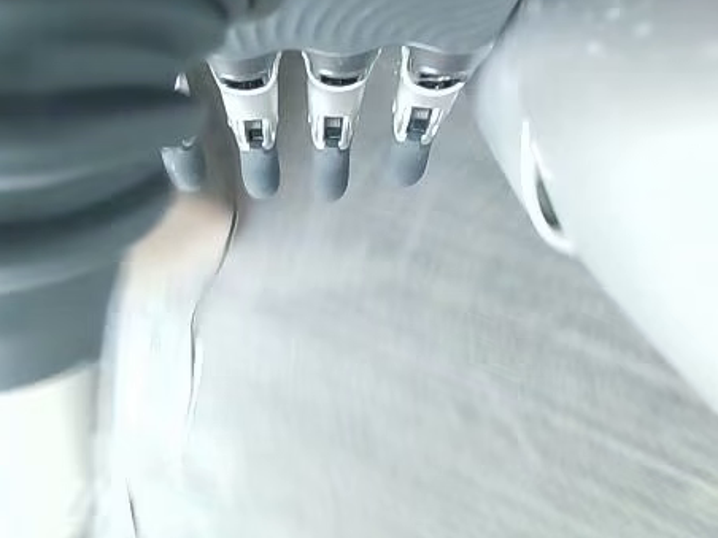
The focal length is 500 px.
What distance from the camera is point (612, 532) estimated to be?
78.2 cm

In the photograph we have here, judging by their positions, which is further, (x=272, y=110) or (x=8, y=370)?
(x=272, y=110)

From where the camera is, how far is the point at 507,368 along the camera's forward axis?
72.2 cm

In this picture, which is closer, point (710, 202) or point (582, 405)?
point (710, 202)

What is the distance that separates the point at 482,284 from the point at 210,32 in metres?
0.650

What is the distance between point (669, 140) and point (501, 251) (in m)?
0.580

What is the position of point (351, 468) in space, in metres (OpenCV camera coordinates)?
(-0.016, 0.351, 0.885)

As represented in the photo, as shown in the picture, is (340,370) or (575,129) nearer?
(575,129)

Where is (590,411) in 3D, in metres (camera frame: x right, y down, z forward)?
(0.301, 0.190, 0.714)

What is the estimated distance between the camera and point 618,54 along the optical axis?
0.316 feet

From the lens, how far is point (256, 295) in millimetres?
794

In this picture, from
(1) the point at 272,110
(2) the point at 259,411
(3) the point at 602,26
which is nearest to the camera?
(3) the point at 602,26

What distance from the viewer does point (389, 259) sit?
0.703 meters

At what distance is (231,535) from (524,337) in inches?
30.73

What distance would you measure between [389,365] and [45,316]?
72.4 centimetres

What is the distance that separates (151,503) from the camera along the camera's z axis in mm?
1105

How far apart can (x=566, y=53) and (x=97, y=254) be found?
3.86 inches

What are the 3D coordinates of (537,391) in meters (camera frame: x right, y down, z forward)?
(0.238, 0.167, 0.722)

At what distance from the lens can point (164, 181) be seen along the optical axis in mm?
76

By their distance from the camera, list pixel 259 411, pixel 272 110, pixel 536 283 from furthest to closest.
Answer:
pixel 259 411
pixel 536 283
pixel 272 110

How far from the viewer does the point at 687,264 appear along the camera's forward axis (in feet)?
0.315

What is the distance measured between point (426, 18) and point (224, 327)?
0.809 m

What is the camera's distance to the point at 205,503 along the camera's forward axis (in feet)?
3.432
